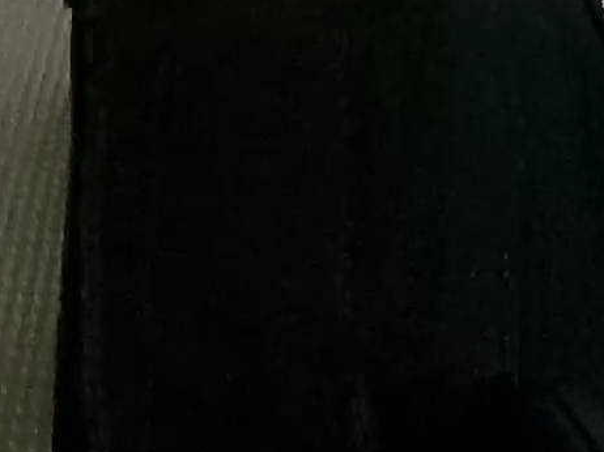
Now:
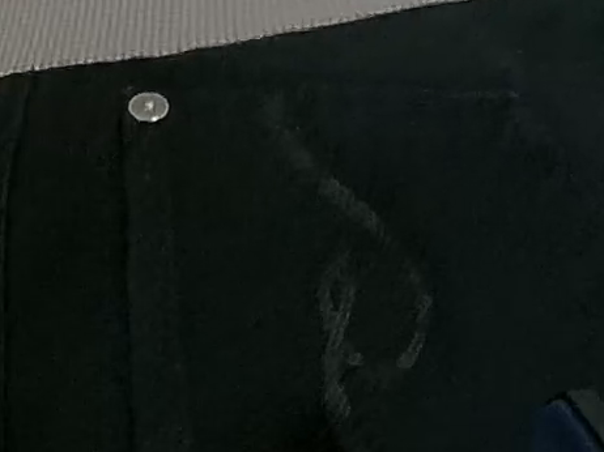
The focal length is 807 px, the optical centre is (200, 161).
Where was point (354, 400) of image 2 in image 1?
out of view
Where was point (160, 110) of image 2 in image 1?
out of view
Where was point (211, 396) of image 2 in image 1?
out of view
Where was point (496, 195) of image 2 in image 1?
out of view
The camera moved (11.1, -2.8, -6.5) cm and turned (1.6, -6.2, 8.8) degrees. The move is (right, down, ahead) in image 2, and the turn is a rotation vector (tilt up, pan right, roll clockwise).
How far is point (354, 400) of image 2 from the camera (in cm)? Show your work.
Match in image 1: out of view, so can't triangulate
Depth by eye ≈ 16.2 cm
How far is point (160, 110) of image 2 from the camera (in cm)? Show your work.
Match in image 1: out of view, so can't triangulate
Depth by eye ≈ 20.3 cm
